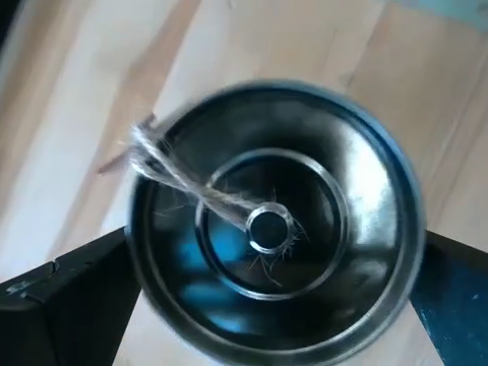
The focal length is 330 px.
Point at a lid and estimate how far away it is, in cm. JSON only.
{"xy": [279, 293], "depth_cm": 9.2}
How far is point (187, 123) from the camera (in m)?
0.093
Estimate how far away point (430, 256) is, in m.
0.086
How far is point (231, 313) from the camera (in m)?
0.092
